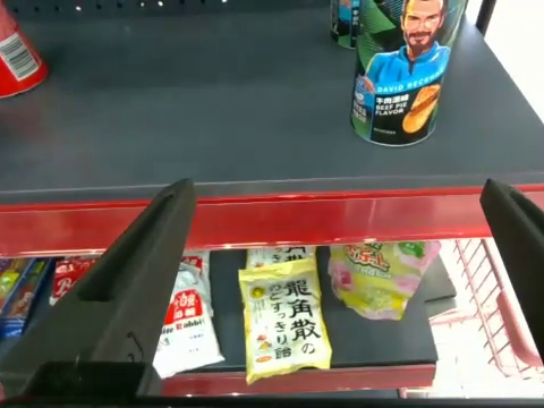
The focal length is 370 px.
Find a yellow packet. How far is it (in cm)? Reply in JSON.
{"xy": [285, 330], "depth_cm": 59.3}
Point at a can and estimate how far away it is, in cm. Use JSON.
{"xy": [408, 27], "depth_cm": 21.8}
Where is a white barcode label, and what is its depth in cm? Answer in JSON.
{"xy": [13, 51], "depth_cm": 32.0}
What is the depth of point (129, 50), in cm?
39.2
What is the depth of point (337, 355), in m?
0.61
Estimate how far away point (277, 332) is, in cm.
58.9
